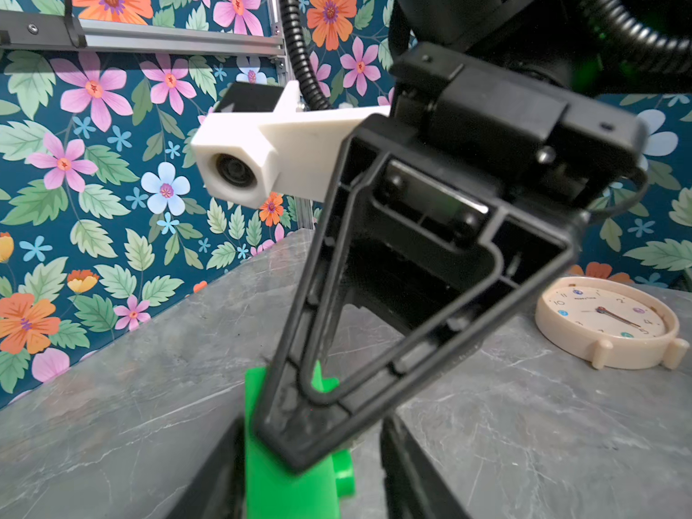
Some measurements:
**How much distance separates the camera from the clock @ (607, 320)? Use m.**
The depth is 0.391 meters.

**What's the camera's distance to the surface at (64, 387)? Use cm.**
The camera is 37.2 centimeters from the surface at (64, 387).

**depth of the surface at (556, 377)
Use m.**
0.360 meters, roughly.

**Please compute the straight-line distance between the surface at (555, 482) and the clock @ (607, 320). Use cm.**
~21.2 centimeters

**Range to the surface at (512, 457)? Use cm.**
28.5 centimeters or so.

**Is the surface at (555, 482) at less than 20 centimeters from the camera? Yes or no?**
No.

